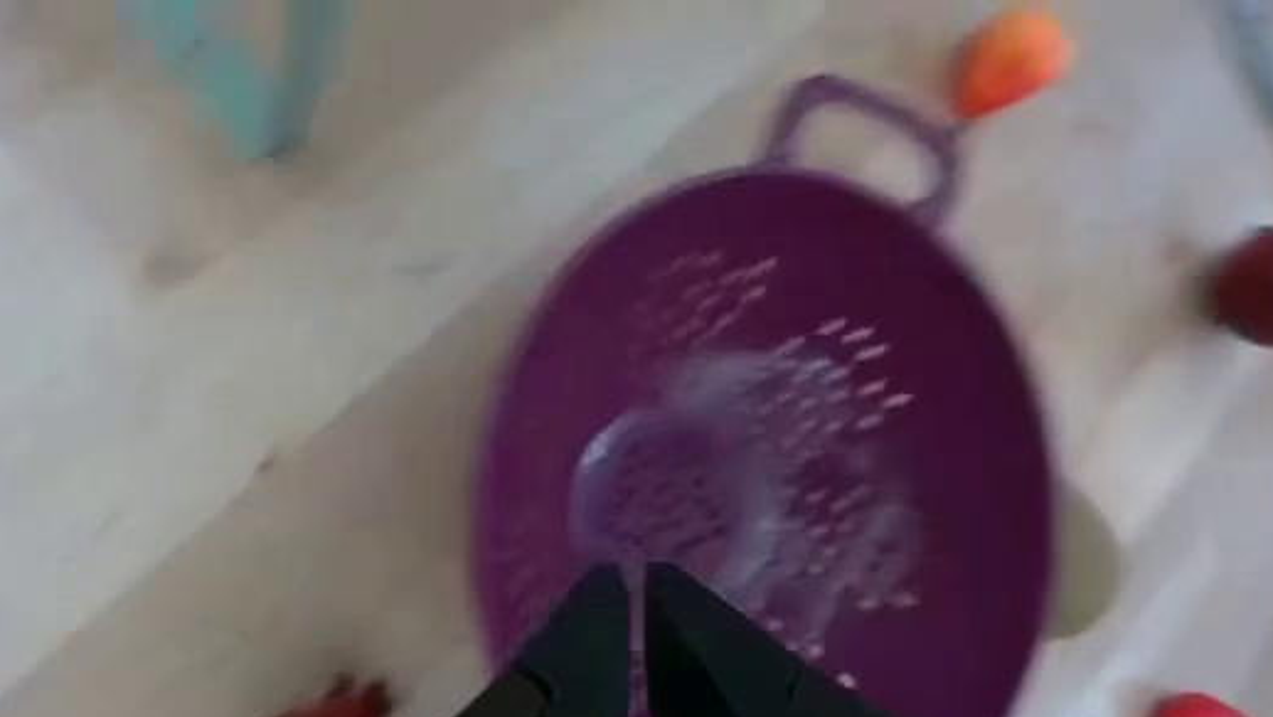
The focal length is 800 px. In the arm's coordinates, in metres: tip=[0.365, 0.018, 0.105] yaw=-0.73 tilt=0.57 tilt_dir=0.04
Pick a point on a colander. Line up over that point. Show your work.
Colander: pixel (764, 427)
Spot straight below the gripper: (419, 538)
Error right in the picture: about 0.077 m
Error up in the picture: about 0.028 m
Picture right, in the arm's axes = (cos(yaw), sin(yaw)) = (cos(-0.73), sin(-0.73)) = (0.745, -0.667)
Picture up, in the arm's axes = (-sin(yaw), cos(yaw)) = (0.667, 0.745)
Move = error right * picture right + error up * picture up = 0.077 * (0.745, -0.667) + 0.028 * (0.667, 0.745) = (0.076, -0.030) m
Target = tip + move = (0.365, 0.018) + (0.076, -0.030) = (0.441, -0.012) m
Distance to move = sqrt(0.076^2 + (-0.030)^2) = 0.082 m
Lined up already (within 0.02 m)? 0.082 >= 0.02, so no
